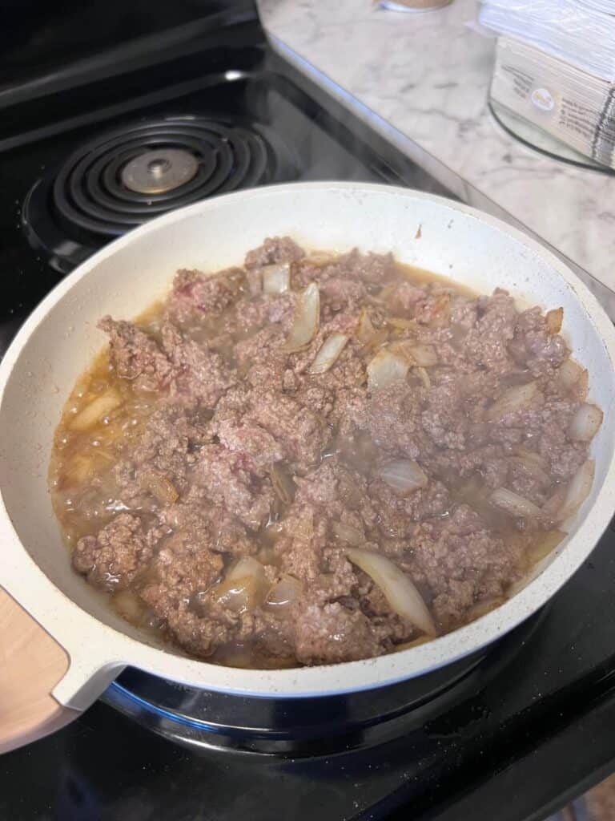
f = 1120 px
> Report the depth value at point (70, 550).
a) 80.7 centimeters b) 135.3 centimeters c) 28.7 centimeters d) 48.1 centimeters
d
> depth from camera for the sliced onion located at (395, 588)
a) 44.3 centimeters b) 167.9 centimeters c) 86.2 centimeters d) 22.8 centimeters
a
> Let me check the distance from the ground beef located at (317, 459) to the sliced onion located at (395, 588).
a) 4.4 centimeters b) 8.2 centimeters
b
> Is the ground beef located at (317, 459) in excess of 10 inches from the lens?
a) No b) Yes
b
